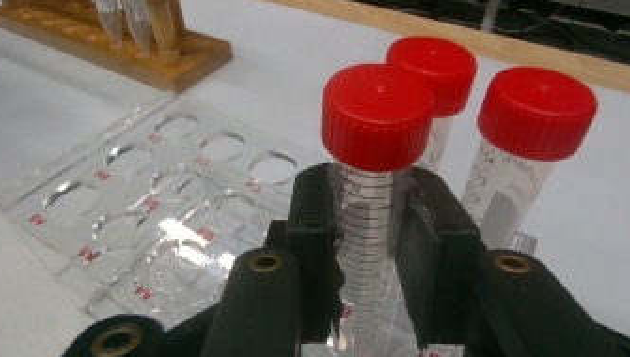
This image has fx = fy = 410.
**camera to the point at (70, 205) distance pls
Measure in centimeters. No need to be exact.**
13

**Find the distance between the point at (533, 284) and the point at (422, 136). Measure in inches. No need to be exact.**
1

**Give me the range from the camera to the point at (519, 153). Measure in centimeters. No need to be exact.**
8

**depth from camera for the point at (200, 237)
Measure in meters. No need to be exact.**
0.13

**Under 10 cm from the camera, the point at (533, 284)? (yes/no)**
Yes

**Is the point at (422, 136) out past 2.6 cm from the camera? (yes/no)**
Yes

